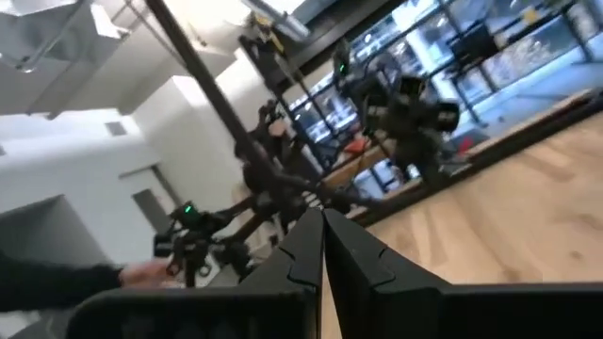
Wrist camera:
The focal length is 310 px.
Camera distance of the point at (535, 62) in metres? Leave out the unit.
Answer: 3.74
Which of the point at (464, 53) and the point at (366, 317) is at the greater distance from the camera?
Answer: point at (464, 53)
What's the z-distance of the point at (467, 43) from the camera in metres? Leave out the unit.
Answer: 3.87
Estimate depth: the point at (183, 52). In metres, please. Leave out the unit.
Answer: 0.77
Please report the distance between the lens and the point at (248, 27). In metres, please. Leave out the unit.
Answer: 4.44
